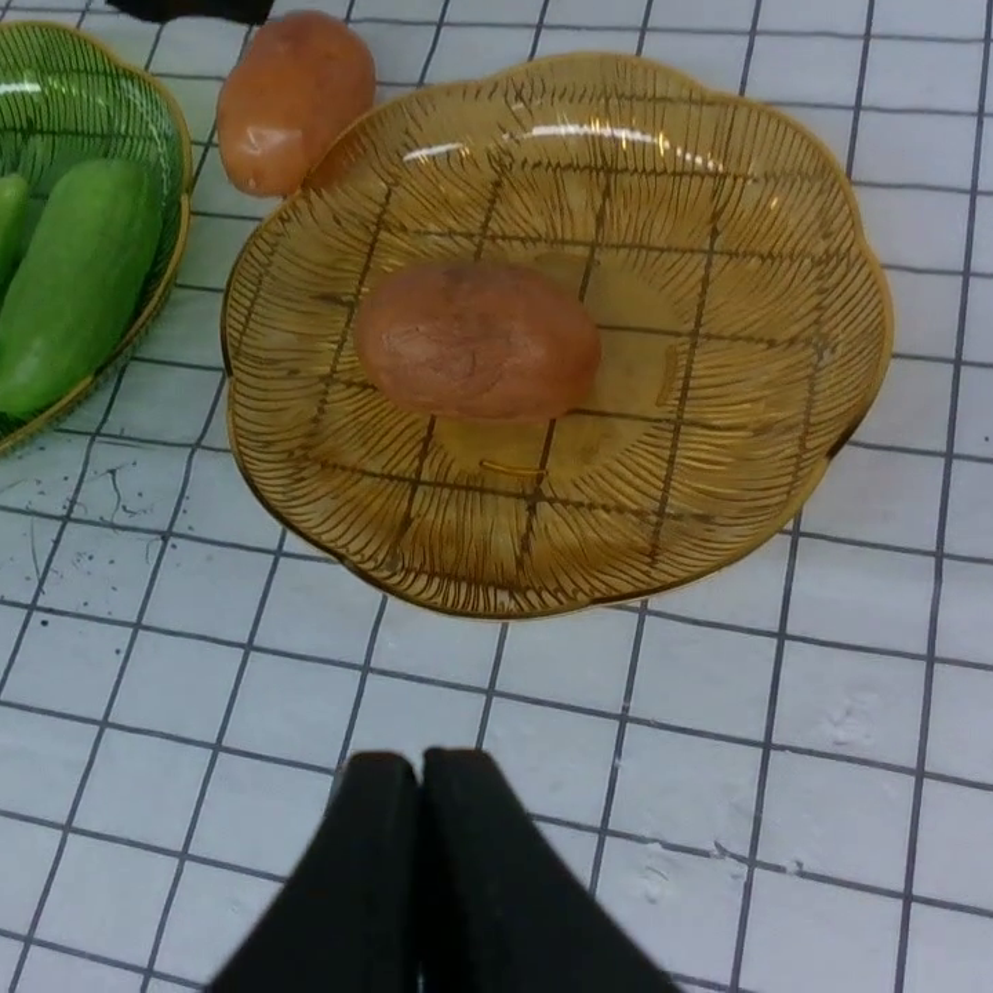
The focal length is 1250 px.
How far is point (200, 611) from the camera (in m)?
0.493
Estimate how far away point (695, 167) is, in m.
0.509
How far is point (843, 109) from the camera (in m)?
0.529
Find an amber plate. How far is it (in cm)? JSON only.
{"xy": [792, 346], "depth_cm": 48.2}
